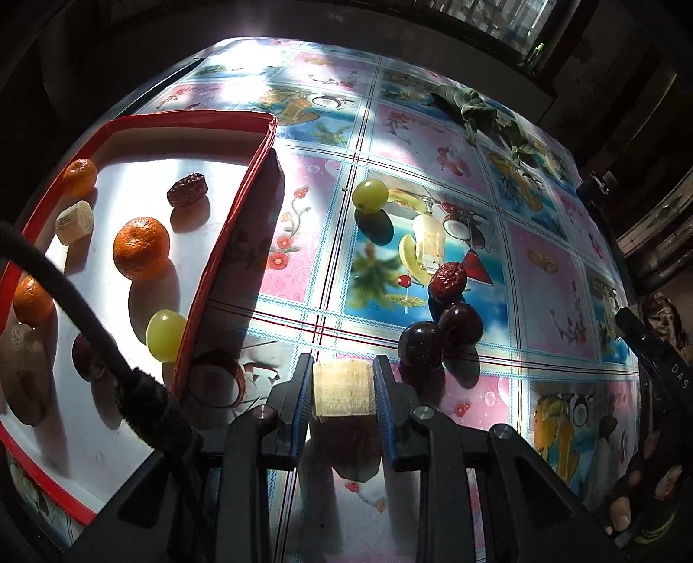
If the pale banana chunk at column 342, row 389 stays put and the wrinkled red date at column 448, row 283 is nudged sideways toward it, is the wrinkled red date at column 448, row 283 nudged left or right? Left
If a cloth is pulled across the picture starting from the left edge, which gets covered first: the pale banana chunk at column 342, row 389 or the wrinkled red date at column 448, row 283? The pale banana chunk
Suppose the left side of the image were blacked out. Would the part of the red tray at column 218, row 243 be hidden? Yes
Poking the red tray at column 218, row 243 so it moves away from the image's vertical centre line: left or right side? Right
